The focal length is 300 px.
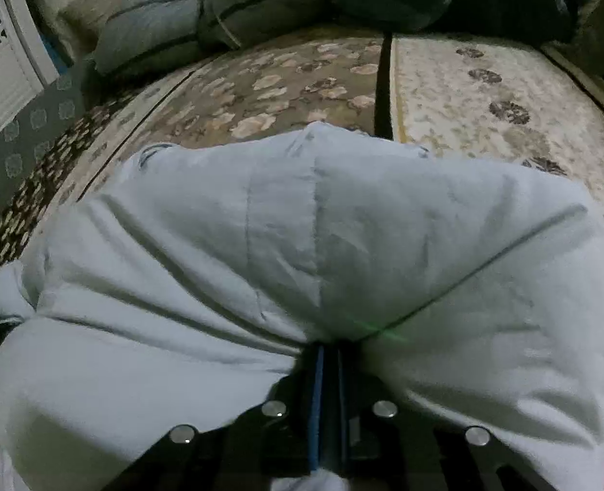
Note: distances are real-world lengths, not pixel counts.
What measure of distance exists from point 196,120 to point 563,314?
1.328ft

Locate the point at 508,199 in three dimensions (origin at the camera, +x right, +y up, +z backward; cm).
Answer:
(7.8, 2.0, -9.3)

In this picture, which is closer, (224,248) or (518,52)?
(224,248)

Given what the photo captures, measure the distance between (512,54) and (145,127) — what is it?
632 millimetres

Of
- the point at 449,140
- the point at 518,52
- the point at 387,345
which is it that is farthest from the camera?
the point at 518,52

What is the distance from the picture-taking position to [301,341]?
0.120 meters

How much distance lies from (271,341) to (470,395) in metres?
0.082

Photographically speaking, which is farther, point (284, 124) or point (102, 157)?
point (102, 157)

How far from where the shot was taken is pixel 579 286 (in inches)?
2.78

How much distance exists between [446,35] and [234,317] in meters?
0.609

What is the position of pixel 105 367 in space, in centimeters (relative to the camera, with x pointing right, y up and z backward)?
(-8.5, -4.8, -10.0)

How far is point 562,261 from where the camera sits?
7.7 centimetres

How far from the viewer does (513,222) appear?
89 millimetres

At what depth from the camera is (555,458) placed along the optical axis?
50mm

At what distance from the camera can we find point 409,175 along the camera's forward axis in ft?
0.352

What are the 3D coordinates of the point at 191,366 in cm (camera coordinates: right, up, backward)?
(-4.8, -4.9, -11.2)

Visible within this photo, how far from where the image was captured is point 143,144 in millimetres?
381

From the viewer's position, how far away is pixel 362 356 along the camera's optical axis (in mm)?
107

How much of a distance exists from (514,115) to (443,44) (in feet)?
0.863

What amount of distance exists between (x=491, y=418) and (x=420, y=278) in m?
0.055

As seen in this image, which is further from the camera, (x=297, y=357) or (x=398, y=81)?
(x=398, y=81)

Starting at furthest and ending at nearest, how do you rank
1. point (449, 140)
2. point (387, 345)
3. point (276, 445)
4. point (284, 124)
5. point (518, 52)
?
point (518, 52) > point (284, 124) > point (449, 140) > point (387, 345) > point (276, 445)

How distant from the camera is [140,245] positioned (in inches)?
5.01
